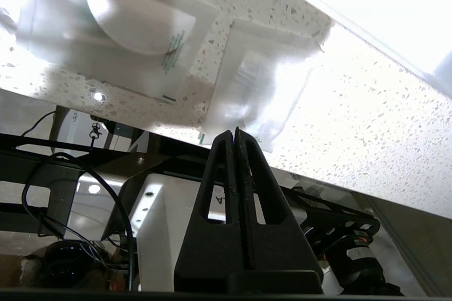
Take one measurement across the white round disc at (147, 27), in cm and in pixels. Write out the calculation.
Physical size ≈ 5.4 cm
Endpoints: (100, 27), (193, 27)
Size in pixels = 193 - 100 = 93 px
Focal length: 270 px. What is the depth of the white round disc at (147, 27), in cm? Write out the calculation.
Depth = focal length * physical size / size in pixels = 270 * 5.4 / 93 = 15.7 cm
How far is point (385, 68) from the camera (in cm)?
23.0
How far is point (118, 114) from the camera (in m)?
0.200
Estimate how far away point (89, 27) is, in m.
0.154
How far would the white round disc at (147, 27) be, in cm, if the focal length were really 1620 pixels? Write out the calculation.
Depth = focal length * physical size / size in pixels = 1620 * 5.4 / 93 = 94.1 cm
